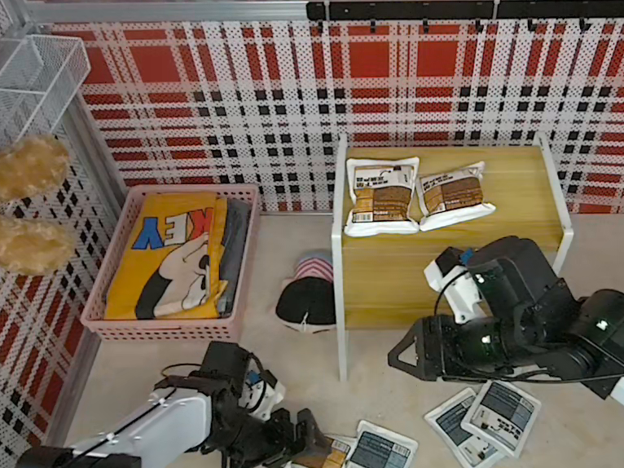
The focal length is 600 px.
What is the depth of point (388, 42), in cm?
99.0
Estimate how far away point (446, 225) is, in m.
0.741
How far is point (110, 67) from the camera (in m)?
1.016
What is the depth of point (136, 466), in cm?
46.8
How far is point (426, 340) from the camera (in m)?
0.628
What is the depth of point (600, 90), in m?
1.069
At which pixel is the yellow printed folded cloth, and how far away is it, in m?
(172, 263), 1.068 m
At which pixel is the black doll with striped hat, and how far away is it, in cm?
(311, 314), 98.5 cm
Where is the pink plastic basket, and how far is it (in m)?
(177, 263), 1.069 m
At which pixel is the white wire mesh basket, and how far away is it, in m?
(25, 90), 0.792 m
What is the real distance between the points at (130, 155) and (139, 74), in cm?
19.8
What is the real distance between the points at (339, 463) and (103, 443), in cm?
44.3
